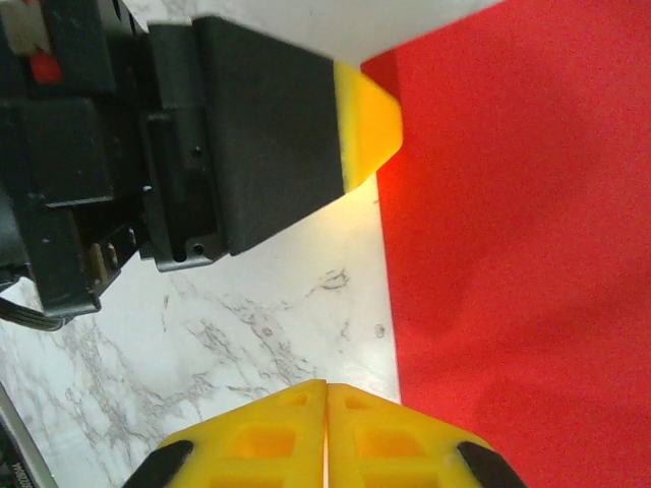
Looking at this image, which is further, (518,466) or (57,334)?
(57,334)

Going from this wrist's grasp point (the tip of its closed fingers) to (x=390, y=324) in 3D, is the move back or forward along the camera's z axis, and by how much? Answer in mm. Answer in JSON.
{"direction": "forward", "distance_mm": 52}

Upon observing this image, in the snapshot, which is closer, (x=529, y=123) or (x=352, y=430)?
(x=352, y=430)

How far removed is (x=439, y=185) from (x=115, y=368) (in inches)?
9.48

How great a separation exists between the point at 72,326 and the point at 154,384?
0.111m

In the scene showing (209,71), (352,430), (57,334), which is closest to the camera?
(352,430)

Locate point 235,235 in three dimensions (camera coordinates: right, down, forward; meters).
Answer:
(-0.024, -0.003, 0.107)

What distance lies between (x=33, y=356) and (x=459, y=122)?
393 mm

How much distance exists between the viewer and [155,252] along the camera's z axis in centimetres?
10.8

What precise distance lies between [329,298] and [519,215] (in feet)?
0.249

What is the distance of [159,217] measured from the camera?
105 millimetres

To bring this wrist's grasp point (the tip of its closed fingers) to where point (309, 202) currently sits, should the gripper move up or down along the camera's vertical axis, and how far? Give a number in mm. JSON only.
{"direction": "up", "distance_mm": 48}

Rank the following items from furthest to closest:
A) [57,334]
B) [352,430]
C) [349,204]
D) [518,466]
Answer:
[57,334]
[349,204]
[518,466]
[352,430]

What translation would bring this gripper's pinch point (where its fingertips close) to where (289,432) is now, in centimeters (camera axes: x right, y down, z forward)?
(-0.7, -0.4, -2.4)

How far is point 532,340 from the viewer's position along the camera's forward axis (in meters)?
0.117

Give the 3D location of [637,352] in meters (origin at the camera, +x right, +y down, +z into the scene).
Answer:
(0.081, 0.027, 0.103)

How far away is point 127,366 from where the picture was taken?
253 millimetres

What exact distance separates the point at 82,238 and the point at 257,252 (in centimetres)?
10.5

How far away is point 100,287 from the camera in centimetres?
8.4

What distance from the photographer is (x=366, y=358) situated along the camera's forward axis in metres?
0.151

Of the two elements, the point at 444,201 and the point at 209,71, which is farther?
the point at 444,201

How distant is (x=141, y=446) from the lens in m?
0.245

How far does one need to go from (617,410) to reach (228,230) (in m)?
0.115

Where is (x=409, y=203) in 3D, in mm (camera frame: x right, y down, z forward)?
(29, -15, 139)

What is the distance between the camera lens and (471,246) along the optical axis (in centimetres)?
12.7

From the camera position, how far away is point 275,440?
0.235 ft

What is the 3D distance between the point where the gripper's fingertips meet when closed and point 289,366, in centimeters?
8.3
